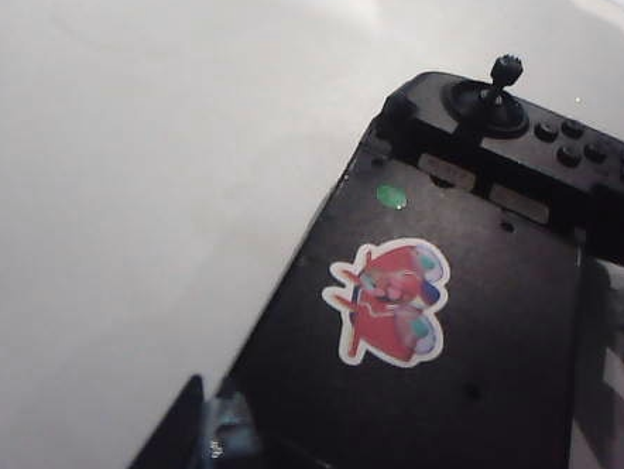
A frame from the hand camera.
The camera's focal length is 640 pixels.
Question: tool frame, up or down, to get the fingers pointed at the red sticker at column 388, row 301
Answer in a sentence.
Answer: In the tool frame, pointing straight at the red sticker at column 388, row 301 requires the gripper to move down.

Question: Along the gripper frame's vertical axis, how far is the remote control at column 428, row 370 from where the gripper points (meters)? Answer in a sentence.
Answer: In the gripper's own frame, the vertical correction needed to align with the remote control at column 428, row 370 is 0.052 m down.

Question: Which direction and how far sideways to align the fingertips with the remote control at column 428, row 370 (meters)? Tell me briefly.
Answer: Maybe 0.049 m right.

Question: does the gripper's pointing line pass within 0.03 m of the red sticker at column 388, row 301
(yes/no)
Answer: No.

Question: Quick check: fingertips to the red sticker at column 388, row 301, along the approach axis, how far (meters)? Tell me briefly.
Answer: Estimated 0.071 m.

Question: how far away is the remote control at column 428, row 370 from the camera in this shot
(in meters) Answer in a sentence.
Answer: The camera is 0.165 m from the remote control at column 428, row 370.

